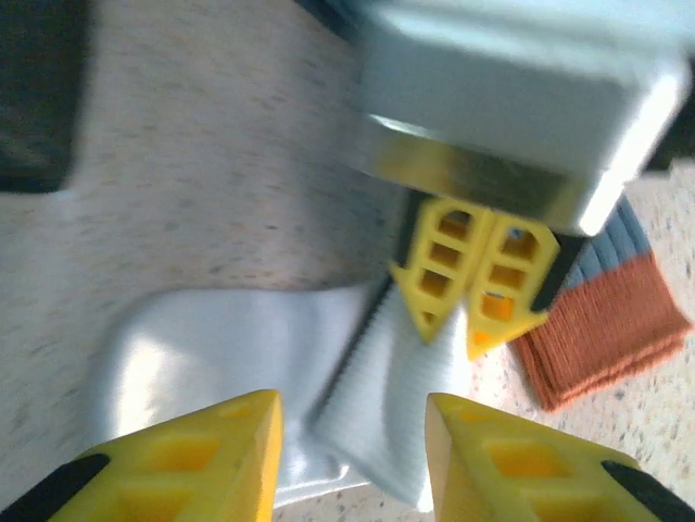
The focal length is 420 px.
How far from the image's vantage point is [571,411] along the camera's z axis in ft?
0.628

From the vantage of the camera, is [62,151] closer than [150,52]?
Yes

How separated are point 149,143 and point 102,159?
0.020 m

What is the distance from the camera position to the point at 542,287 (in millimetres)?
125

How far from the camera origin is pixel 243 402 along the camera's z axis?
8.3 cm

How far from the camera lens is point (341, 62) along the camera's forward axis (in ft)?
0.651

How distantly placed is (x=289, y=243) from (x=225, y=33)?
10.2 centimetres

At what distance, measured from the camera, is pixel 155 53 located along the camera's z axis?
7.35 inches

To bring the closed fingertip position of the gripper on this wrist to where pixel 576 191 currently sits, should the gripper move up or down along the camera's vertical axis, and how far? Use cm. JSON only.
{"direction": "up", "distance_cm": 4.3}

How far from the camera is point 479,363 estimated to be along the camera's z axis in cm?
18.9

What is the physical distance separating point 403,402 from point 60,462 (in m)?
0.134

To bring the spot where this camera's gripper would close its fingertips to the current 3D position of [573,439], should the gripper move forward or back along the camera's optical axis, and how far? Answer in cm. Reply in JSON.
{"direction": "back", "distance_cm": 2.5}

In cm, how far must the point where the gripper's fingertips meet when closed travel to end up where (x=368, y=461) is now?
7.4

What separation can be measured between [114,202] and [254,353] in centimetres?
8.6

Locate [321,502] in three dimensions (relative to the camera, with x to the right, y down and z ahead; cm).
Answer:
(-1.0, 9.9, 17.2)

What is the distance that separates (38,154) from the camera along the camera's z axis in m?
0.148

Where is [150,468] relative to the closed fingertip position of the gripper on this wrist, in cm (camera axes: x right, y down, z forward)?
(-3.1, -0.3, -3.0)

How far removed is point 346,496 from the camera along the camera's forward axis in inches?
6.84

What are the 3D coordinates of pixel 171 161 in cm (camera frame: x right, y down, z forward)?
(-7.6, -4.3, 18.2)

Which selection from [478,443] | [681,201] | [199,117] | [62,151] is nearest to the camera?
[478,443]

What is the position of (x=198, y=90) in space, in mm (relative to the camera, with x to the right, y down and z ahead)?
(-67, -75, 187)

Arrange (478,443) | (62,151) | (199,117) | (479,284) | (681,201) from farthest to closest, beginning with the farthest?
1. (681,201)
2. (199,117)
3. (62,151)
4. (479,284)
5. (478,443)

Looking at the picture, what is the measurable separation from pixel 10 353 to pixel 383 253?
0.155 meters

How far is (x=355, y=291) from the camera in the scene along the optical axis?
0.608ft

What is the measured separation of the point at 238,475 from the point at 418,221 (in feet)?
0.290

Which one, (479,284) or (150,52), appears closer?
(479,284)
